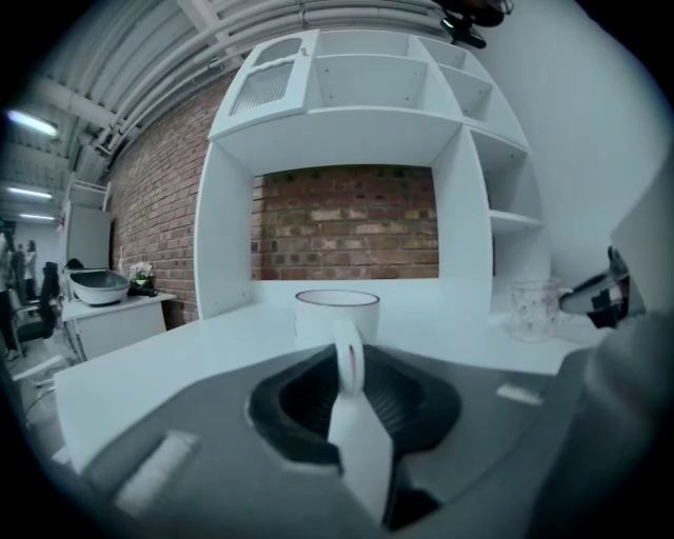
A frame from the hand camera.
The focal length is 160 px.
Depth comparison of the point at column 459, row 353 and the point at column 443, row 138: the farther is the point at column 443, row 138.
Between the point at column 379, row 139 and the point at column 367, row 212, the distance is 10.4in.
The point at column 261, row 137 is at a depth of 13.7in.
Comparing how far the point at column 314, row 241 and the point at column 379, row 139 are from the camera, the nearer is the point at column 379, row 139.
Looking through the camera, the point at column 374, row 206 is about 23.5in away.
The estimated depth of the point at column 367, row 212 from the camera is 23.6in.
The 3D distance between the point at column 443, row 138 and the point at column 374, row 206 comes to 13.3in.
